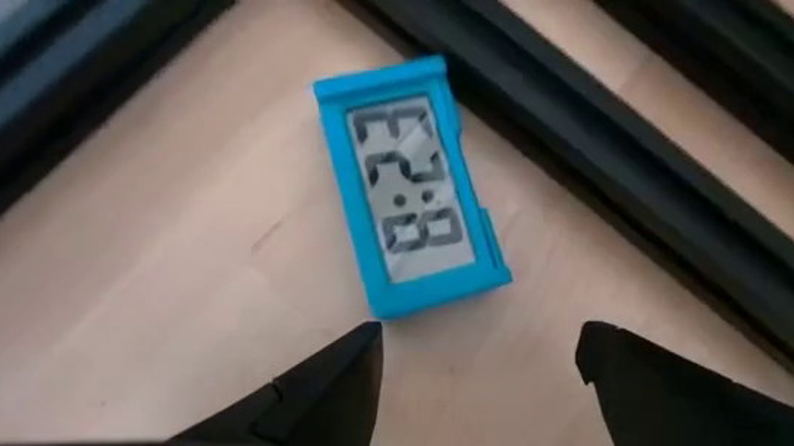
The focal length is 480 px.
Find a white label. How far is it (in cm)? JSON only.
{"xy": [407, 191], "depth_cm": 11.9}
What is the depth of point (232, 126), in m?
0.12
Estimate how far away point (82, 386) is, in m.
0.11
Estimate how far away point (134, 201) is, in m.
0.12
